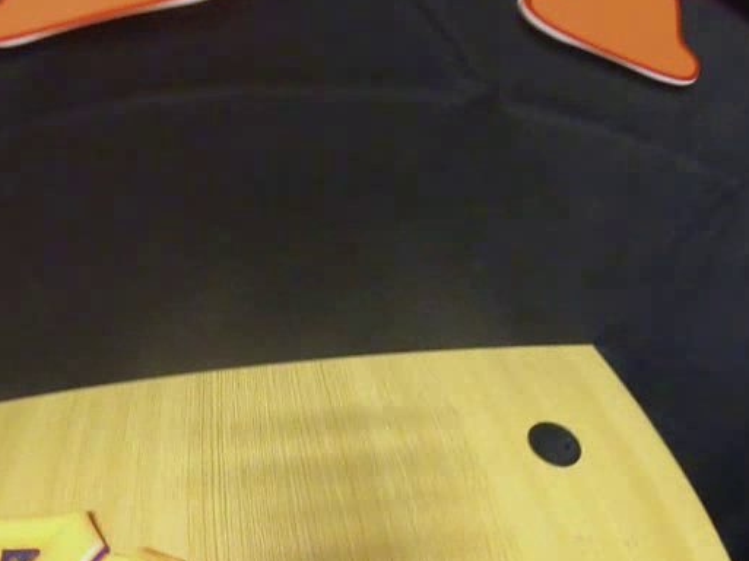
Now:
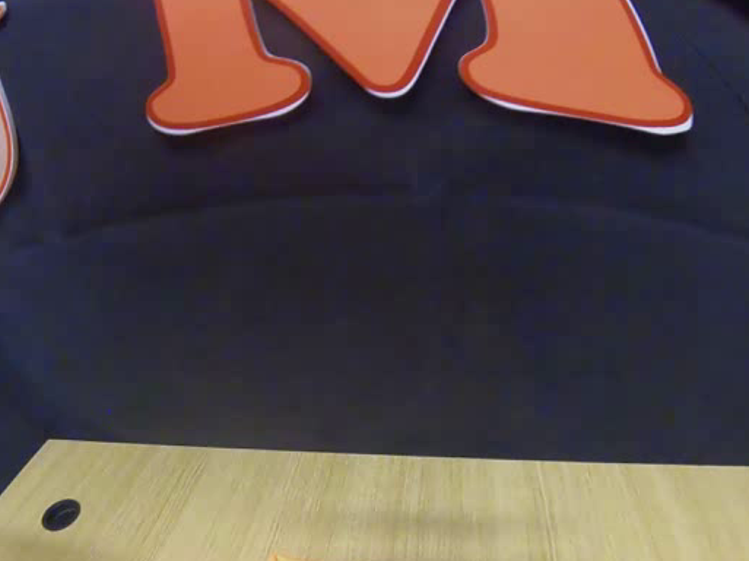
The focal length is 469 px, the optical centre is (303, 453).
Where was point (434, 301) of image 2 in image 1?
[14, 236]
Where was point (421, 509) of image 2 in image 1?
[79, 445]
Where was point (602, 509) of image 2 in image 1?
[276, 416]
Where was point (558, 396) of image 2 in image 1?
[188, 302]
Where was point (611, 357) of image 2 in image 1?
[227, 248]
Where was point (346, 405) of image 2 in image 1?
out of view
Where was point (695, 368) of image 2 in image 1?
[352, 242]
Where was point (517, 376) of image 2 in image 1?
[130, 290]
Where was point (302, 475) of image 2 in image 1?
out of view
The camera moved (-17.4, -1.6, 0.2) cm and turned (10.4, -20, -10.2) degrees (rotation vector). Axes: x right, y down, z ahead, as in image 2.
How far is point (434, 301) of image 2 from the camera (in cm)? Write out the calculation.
Match in image 1: (14, 236)
Lens distortion: too large to triangulate
Depth by eye ≈ 33.4 cm
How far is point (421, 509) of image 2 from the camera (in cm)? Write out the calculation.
Match in image 1: (79, 445)
Lens distortion: too large to triangulate
Depth by eye ≈ 43.9 cm
